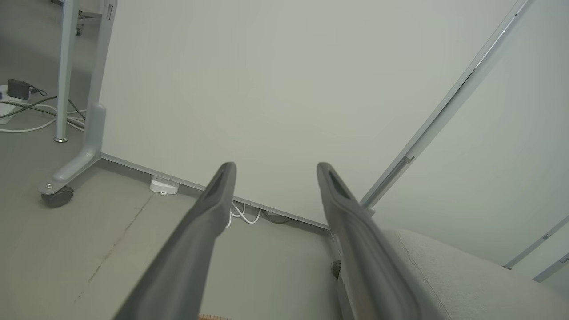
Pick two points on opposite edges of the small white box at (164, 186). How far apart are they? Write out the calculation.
Real size: about 9.4 cm
Endpoints: (151, 182), (177, 191)
Size in pixels = sqrt((177 - 151)^2 + (191 - 182)^2) = 28 px
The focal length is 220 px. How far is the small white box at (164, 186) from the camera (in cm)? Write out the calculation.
Depth = focal length * real size / size in pixels = 220 * 9.4 / 28 = 73.9 cm
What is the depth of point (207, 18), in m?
0.555
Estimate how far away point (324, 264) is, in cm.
85.9
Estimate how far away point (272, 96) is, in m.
0.664
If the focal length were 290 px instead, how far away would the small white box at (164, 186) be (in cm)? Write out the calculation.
Depth = focal length * real size / size in pixels = 290 * 9.4 / 28 = 97.4 cm
